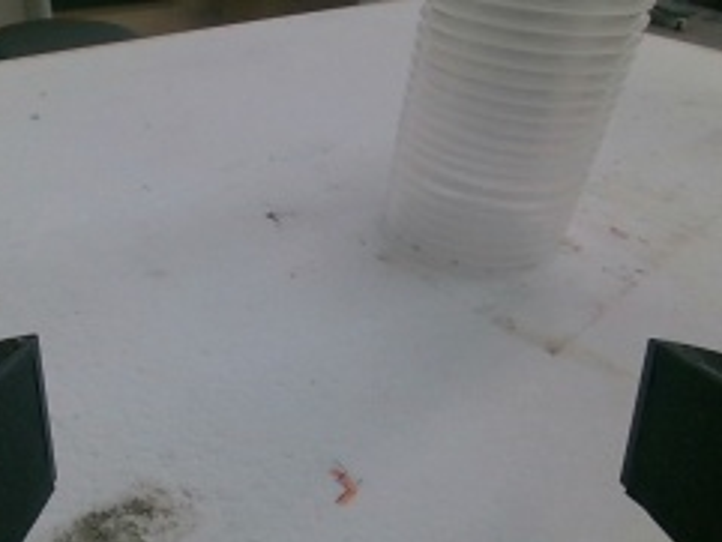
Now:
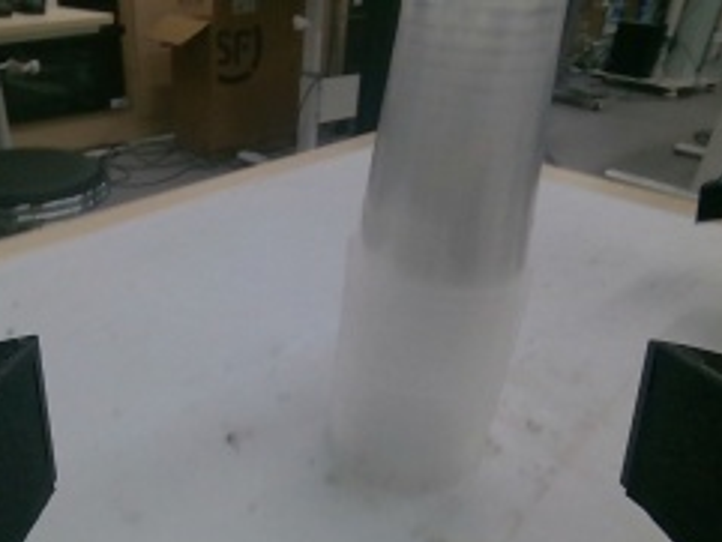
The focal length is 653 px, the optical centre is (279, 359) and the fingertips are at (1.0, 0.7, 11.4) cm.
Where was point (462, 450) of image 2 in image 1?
[533, 248]
